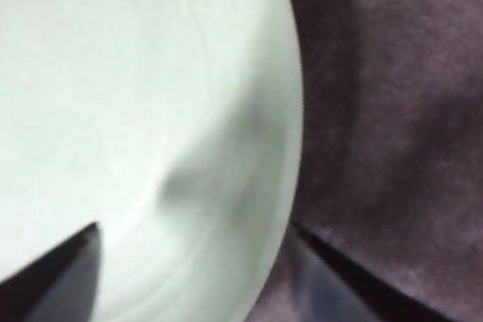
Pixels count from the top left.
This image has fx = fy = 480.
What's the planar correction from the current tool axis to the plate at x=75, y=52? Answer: The gripper should go 1.6 inches left and 1.7 inches up.
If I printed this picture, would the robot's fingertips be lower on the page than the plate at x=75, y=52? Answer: Yes.
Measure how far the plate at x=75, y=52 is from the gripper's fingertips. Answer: About 2.8 inches from the plate at x=75, y=52.
